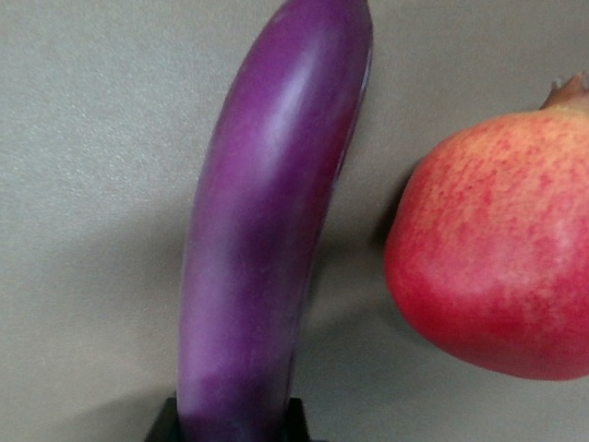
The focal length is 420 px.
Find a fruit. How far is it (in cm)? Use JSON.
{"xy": [493, 255], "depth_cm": 10.3}
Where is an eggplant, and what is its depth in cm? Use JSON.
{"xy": [285, 124], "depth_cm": 10.6}
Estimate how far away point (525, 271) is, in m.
0.099
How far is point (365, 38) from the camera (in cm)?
11.2
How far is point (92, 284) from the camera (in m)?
0.144
